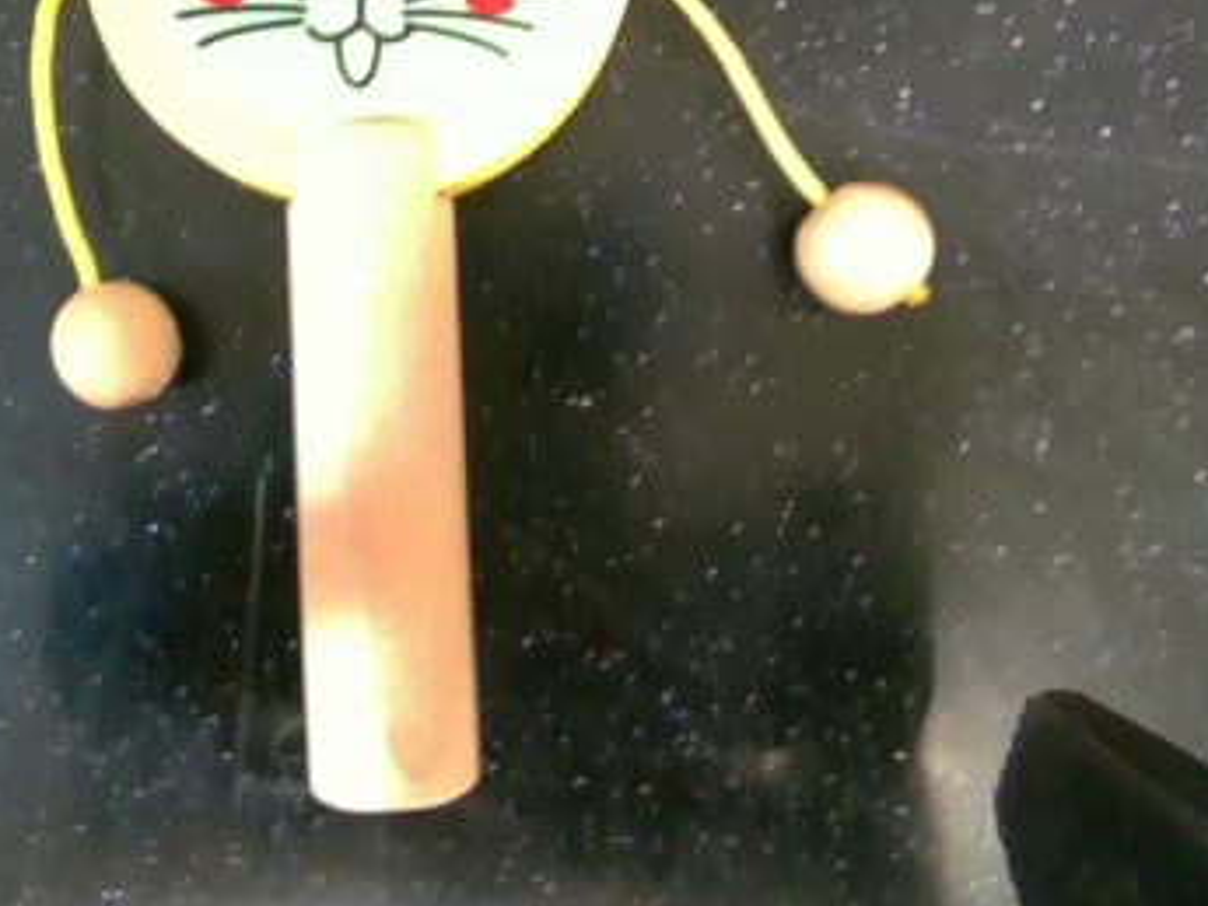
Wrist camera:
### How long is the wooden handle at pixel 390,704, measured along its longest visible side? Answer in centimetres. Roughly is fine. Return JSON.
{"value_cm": 6}

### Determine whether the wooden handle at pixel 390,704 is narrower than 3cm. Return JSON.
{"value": true}

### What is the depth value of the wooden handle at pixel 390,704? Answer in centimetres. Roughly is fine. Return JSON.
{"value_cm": 9}

